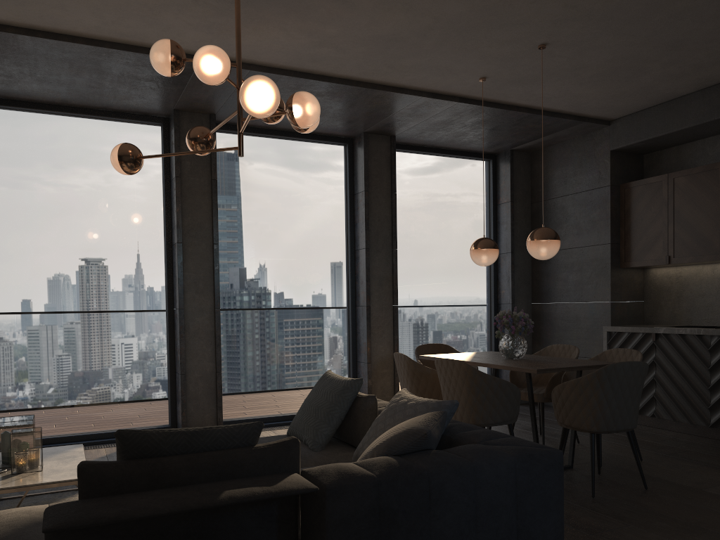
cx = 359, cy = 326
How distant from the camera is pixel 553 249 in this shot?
4.43m

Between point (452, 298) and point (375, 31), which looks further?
point (452, 298)

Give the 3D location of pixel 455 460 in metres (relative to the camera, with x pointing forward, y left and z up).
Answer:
(2.44, -0.37, -0.52)

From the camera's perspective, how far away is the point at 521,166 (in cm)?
738

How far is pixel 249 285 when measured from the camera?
625cm

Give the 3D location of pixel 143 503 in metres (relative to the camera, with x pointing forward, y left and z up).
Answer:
(1.97, 0.69, -0.56)

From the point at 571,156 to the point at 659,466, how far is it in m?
3.72

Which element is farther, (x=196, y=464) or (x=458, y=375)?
(x=458, y=375)

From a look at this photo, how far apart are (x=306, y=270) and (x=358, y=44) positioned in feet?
8.50

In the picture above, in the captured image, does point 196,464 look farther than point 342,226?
No

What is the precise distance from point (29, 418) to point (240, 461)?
2.13 m

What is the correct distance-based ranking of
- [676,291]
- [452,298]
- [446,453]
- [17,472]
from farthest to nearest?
[452,298] → [676,291] → [17,472] → [446,453]

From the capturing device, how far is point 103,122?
5.63m

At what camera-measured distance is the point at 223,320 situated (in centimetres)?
615

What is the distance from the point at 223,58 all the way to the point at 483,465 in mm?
2309

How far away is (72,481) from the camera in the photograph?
3.23m

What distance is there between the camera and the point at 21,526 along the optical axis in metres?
2.33

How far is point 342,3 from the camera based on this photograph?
12.5ft

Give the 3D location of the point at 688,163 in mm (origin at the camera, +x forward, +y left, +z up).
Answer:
(6116, -3238, 1610)

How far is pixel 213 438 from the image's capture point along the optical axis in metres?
2.27

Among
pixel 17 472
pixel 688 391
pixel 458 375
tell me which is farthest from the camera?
pixel 688 391

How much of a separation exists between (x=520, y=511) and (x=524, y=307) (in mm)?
5188

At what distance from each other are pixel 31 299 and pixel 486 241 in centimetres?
394
